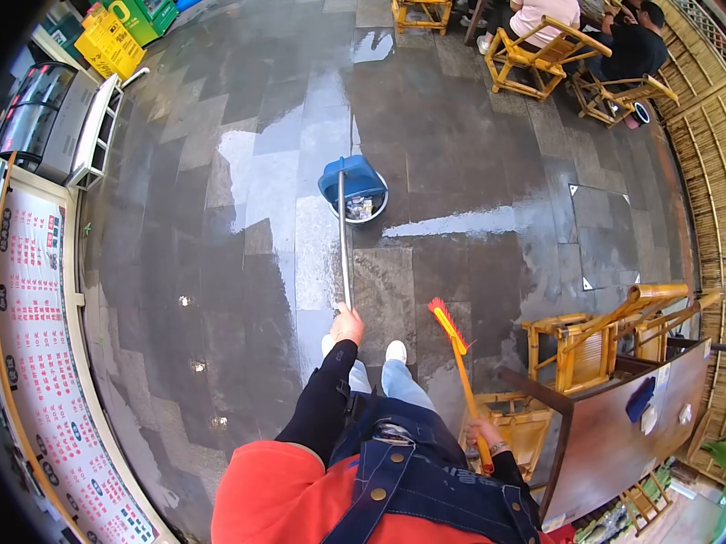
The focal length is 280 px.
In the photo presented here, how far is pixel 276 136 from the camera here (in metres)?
1.470

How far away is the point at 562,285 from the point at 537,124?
109.8 cm

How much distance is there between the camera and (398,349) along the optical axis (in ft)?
4.351

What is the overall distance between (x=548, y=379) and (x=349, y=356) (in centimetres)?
123.0

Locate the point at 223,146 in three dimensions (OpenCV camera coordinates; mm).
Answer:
(-901, -786, 1490)

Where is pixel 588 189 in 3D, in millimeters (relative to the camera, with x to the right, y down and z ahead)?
(1533, -581, 1400)

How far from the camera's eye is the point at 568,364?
3.183 feet

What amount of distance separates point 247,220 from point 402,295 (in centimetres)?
92.5

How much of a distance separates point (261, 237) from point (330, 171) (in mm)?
650

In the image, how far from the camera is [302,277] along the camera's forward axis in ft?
4.620

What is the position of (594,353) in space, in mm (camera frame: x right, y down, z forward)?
(1157, 419, 1008)

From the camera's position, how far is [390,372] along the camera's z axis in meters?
1.160

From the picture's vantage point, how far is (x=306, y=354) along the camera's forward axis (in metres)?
1.377

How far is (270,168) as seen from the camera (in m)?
1.462

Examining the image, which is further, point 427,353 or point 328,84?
point 328,84

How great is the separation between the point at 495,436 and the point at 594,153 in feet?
7.060

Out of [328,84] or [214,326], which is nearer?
[214,326]

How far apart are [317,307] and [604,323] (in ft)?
4.275

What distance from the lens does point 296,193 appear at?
1.436 m

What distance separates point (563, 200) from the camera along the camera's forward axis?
1400 mm
